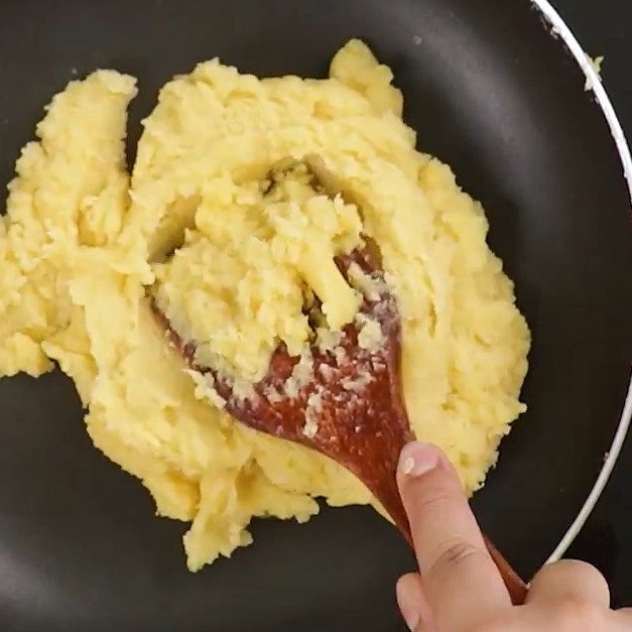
From where this photo was taken, how far away is the spatula handle @ (494,552) (meters)?
0.411 metres
Can you tell how far the sticky yellow dough @ (128,238) is from the camera (meters)?
0.473 metres
Distance from camera to the spot at pixel (14,246): does it exceed 0.2 metres? Reply YES or NO.
YES
distance from camera to the spot at pixel (209,6) (meters)?
0.485 metres
how far away is the spot at pixel (198,216) from the camera in this shot
(Unit: meters)
0.471 metres
From this vantage point, how far off is the spot at pixel (500,185) (meters)?
0.491 metres
